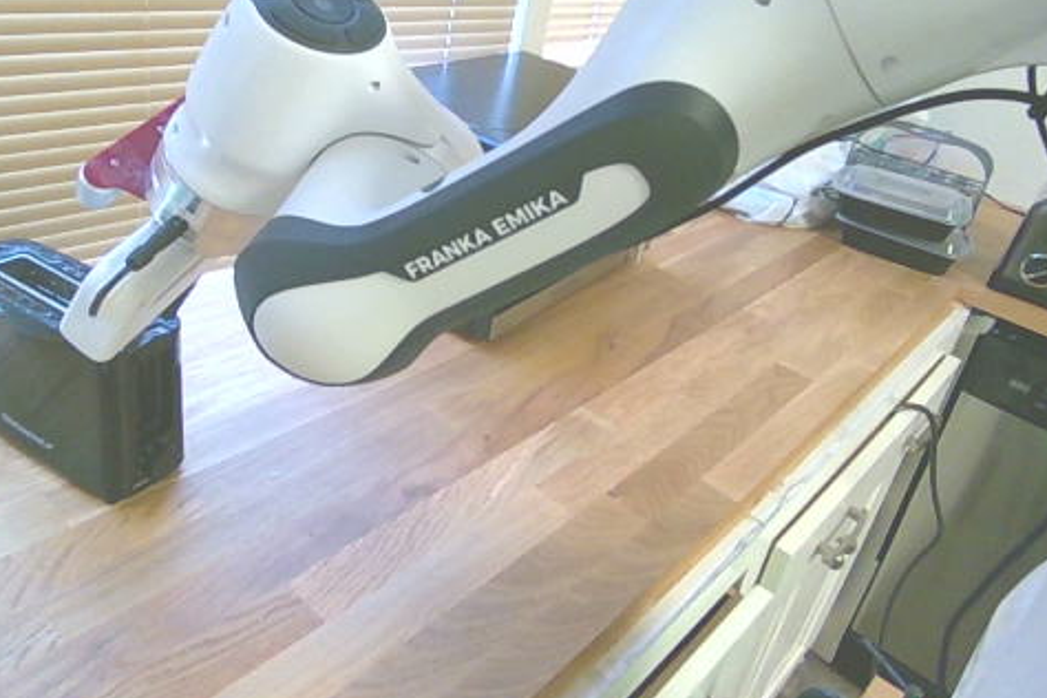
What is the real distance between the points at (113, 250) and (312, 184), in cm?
14.2
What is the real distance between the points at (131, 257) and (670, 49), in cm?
31.8
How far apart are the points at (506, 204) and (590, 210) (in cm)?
3.4
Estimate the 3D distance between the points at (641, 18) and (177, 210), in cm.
29.6
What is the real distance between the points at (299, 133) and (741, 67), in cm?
22.8
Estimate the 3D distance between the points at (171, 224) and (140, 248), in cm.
2.5
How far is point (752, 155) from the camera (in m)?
0.36
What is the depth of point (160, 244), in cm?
51.0
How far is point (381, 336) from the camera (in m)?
0.41
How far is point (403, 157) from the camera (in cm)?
46.5
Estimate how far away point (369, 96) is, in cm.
45.3
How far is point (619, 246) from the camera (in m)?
0.37
